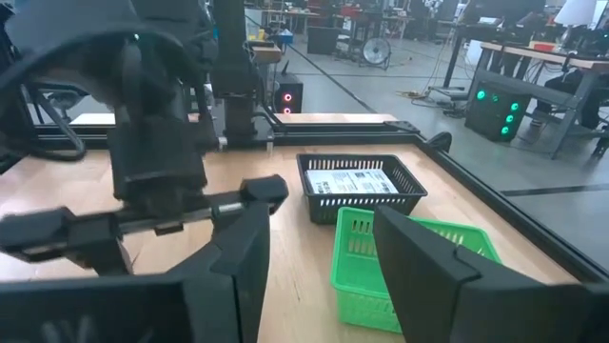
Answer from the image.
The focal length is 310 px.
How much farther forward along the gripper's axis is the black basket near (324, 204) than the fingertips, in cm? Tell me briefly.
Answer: Estimated 24.0 cm.
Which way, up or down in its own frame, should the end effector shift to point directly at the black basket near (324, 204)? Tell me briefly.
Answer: Move the gripper down.
